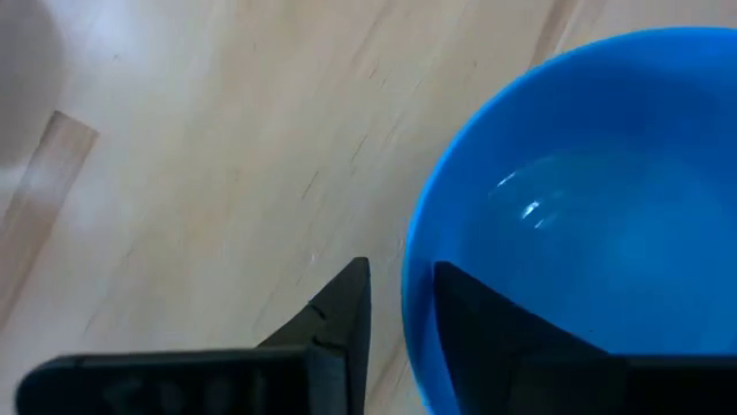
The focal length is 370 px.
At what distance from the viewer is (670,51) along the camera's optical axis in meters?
0.095

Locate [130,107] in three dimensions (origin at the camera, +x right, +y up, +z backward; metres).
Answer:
(-0.097, 0.042, -0.149)

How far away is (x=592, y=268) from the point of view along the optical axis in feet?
0.422

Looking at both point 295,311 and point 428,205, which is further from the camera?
point 295,311

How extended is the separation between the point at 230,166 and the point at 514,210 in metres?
0.107

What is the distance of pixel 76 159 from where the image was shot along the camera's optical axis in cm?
15.1

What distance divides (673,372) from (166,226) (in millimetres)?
158

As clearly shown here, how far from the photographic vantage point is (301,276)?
0.144 metres

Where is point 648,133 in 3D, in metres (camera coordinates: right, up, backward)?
(0.088, 0.025, -0.117)

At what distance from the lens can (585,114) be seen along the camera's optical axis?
113 millimetres

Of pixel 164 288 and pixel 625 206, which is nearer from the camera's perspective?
pixel 625 206

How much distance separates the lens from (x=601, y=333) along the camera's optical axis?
0.422ft

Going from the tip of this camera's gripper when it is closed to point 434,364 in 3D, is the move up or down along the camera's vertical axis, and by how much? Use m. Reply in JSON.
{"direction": "down", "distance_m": 0.021}

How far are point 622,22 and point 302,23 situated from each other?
11.9cm

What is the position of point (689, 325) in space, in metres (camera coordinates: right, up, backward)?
(0.108, -0.039, -0.125)

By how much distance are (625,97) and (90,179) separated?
0.639ft

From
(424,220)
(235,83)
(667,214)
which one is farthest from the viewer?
(235,83)

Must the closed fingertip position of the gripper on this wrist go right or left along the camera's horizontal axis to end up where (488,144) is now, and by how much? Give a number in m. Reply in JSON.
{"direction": "right", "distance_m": 0.024}

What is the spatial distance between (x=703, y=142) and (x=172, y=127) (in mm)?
185

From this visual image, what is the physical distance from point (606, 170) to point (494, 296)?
0.077 m

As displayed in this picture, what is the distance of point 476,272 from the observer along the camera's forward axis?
130mm

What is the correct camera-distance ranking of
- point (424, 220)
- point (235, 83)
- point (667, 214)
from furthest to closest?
point (235, 83), point (667, 214), point (424, 220)

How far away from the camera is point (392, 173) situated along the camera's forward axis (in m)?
0.141

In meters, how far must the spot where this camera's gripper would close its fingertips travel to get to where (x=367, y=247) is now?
0.034

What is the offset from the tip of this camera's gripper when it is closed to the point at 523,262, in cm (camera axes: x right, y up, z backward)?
(4.3, 0.1, -2.1)

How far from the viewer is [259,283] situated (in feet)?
0.475

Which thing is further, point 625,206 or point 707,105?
point 625,206
